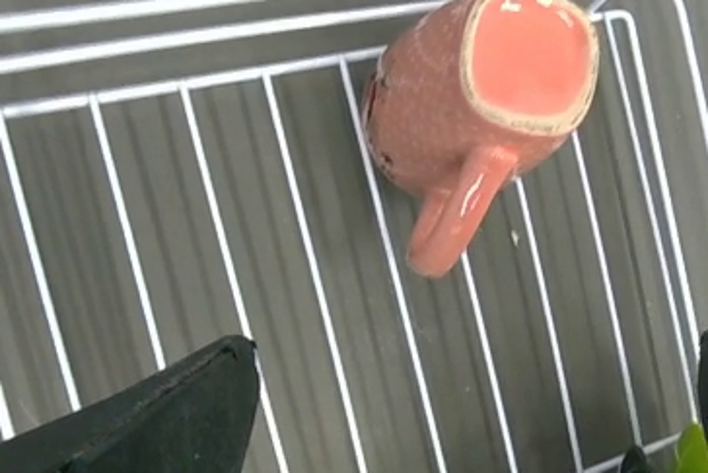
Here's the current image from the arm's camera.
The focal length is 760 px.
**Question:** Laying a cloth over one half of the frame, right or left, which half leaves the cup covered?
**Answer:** right

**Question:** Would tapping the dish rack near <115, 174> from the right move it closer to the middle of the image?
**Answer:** no

